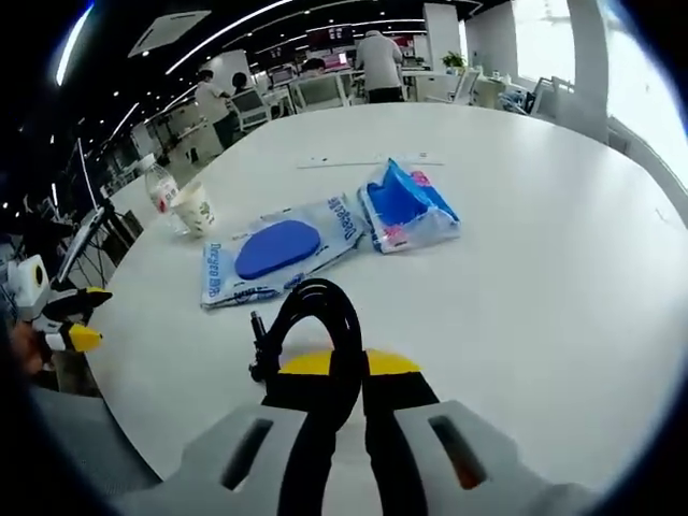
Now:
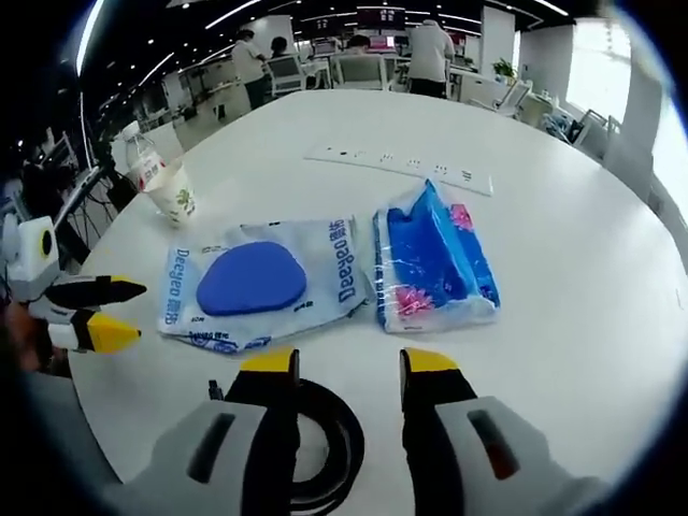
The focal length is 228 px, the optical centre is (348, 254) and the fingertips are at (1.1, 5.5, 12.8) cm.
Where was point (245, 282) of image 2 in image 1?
[275, 247]
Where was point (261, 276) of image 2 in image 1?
[286, 241]
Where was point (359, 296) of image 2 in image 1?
[359, 230]
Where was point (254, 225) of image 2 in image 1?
[271, 214]
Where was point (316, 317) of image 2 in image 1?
[333, 253]
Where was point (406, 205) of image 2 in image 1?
[379, 179]
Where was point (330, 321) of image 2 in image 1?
[343, 252]
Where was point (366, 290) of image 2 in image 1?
[363, 226]
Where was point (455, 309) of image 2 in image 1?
[423, 222]
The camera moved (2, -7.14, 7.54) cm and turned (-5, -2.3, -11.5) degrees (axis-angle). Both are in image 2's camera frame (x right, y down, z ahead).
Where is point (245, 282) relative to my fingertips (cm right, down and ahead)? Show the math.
In image 1: (275, 247)
Lens distortion: small
With the camera's turn undone = (275, 247) rotated by (5, 2.3, 11.5) degrees = (289, 214)
Parallax in y = 214 − 282 = -68 px
Pixels from centre = 214 − 254 = -40 px
Depth = (focal length × move down − pixels from centre × move ahead) ÷ parallax = (228 × (-7.14) − (-40) × 7.54) ÷ (-68) = (-1627.92 − (-301.6)) ÷ (-68) = -1326.32 ÷ (-68) = 19.5 cm
Right of the camera ≈ -9.5 cm
Down from the camera ≈ 2.6 cm
Offset = (right, down, depth) − fingertips = (-9.5, 2.6, 19.5) − (1.1, 5.5, 12.8) = (-10.6, -2.9, 6.7) cm
Between the fingers? no
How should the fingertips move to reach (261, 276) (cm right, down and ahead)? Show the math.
In image 1: (286, 241)
Lens distortion: small
With the camera's turn undone = (286, 241) rotated by (5, 2.3, 11.5) degrees = (301, 210)
Parallax in y = 210 − 276 = -66 px
Pixels from centre = 210 − 254 = -44 px
Depth = (focal length × move down − pixels from centre × move ahead) ÷ parallax = (228 × (-7.14) − (-44) × 7.54) ÷ (-66) = (-1627.92 − (-331.76)) ÷ (-66) = -1296.16 ÷ (-66) = 19.6 cm
Right of the camera ≈ -7.9 cm
Down from the camera ≈ 2.0 cm
Offset = (right, down, depth) − fingertips = (-7.9, 2.0, 19.6) − (1.1, 5.5, 12.8) = (-9.0, -3.5, 6.8) cm
Between the fingers? no
